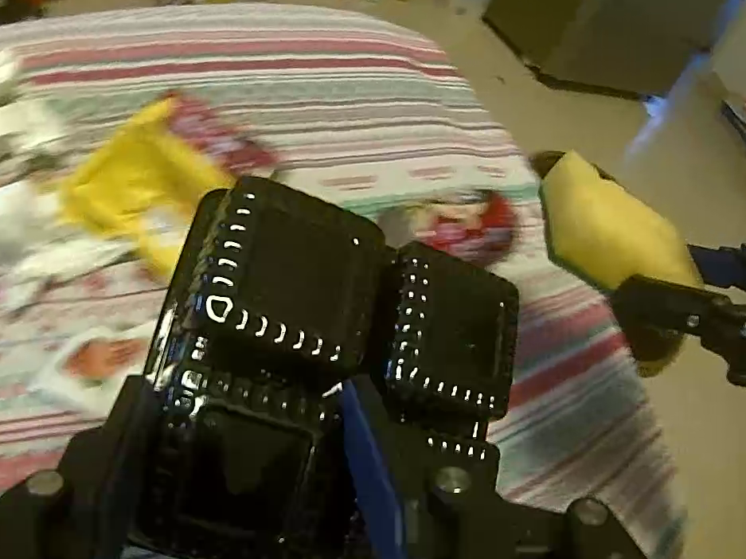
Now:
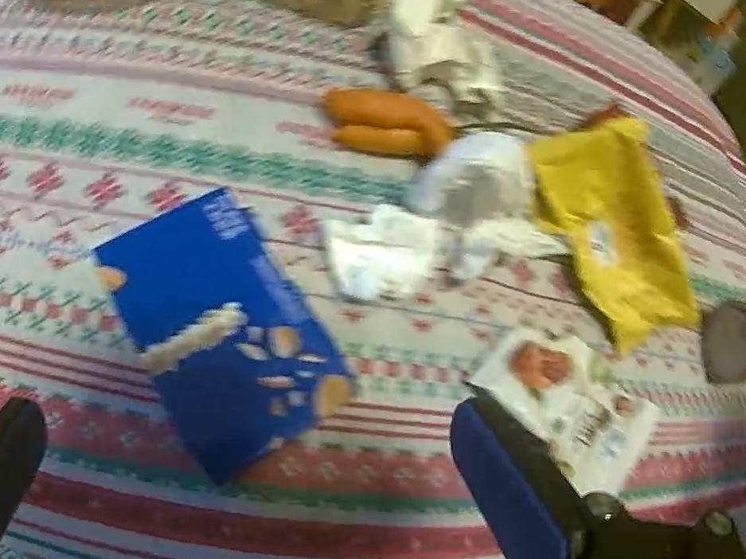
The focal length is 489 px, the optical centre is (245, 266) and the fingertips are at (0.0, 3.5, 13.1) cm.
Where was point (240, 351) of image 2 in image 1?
out of view
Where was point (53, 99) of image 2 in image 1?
out of view
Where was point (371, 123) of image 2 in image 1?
out of view
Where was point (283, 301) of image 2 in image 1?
out of view
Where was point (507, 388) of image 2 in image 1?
[60, 385]
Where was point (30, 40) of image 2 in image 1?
out of view
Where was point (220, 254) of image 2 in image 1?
out of view
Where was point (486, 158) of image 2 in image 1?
out of view
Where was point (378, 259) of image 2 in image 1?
out of view
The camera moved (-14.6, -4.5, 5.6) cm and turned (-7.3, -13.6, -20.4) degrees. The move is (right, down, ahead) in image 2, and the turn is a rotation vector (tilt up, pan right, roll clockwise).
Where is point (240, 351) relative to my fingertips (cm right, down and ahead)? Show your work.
In image 1: out of view, so can't triangulate
Estimated depth ≈ 15.8 cm
Right of the camera = (x − centre x) × depth ÷ focal length = (240 − 245) × 15.8 ÷ 489 = -0.2 cm
Down from the camera = (y − centre y) × depth ÷ focal length = (351 − 266) × 15.8 ÷ 489 = 2.7 cm
Offset = (right, down, depth) − fingertips = (-0.2, 2.7, 15.8) − (0.0, 3.5, 13.1) = (-0.2, -0.8, 2.7) cm
Between the fingers? no
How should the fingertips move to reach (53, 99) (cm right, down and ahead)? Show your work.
In image 1: out of view, so can't triangulate
Estimated depth ≈ 21.9 cm
Right of the camera ≈ -9.5 cm
Down from the camera ≈ -8.3 cm
Offset = (right, down, depth) − fingertips = (-9.5, -8.3, 21.9) − (0.0, 3.5, 13.1) = (-9.5, -11.8, 8.8) cm
Between the fingers? no
